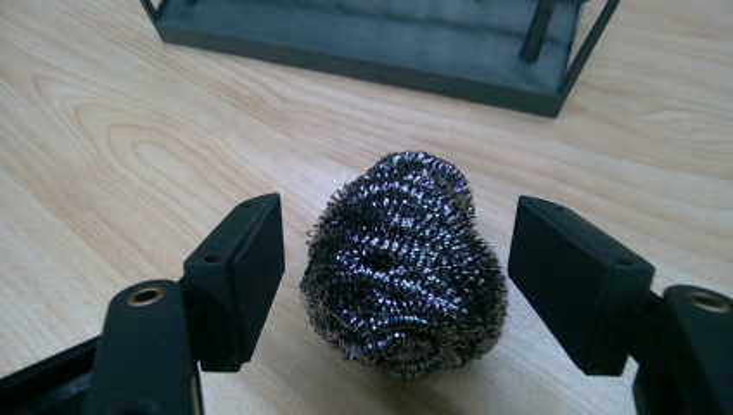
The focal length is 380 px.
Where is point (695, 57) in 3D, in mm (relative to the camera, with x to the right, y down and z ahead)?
(172, -78, 195)

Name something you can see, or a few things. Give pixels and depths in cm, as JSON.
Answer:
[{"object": "basket", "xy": [381, 44], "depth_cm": 19.0}, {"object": "steel-wool scourer", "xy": [405, 263], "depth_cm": 8.8}]

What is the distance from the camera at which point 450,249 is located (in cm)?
9.1

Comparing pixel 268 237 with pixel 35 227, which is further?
pixel 35 227

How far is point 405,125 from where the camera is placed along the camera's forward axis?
0.181 metres

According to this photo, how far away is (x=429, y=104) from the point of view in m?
0.187

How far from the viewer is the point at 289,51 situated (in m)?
0.201

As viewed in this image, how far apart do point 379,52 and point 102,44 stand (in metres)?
0.179

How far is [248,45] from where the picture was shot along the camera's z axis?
20.8cm

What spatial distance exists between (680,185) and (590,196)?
0.124 feet

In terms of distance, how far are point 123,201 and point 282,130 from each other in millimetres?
78

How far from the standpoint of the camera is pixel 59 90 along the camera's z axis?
0.212 meters

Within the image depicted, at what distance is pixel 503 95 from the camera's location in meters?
0.177

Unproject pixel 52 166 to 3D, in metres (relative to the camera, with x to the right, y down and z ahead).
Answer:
(-0.153, -0.020, 0.182)

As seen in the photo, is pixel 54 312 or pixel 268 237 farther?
pixel 54 312

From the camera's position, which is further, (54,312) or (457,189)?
(54,312)

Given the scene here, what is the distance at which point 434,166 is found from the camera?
10.5cm

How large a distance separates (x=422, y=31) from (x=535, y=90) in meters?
0.062
